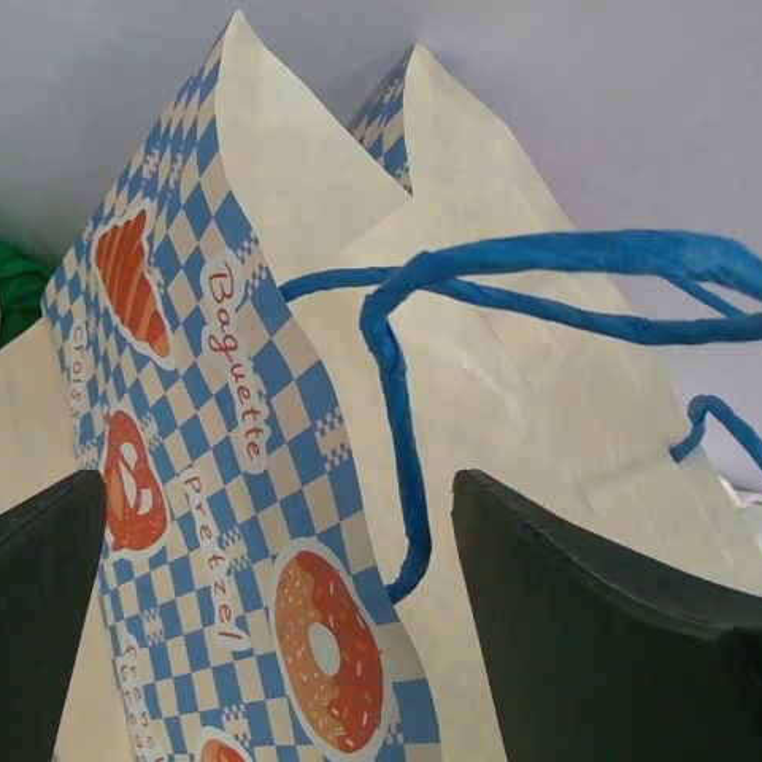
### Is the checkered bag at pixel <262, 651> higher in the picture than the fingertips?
no

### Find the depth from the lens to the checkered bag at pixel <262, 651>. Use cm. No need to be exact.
19

